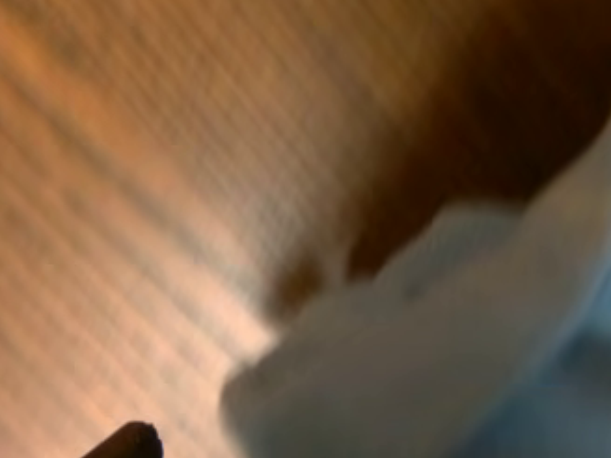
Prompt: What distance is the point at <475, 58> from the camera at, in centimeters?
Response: 9.3 cm

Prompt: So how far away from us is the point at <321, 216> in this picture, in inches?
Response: 4.2 in

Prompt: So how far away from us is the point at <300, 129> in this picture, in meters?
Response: 0.104 m

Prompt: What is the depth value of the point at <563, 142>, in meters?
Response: 0.093 m

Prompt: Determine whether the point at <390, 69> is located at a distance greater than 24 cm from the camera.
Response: No

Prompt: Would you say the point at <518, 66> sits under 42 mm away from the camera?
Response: No

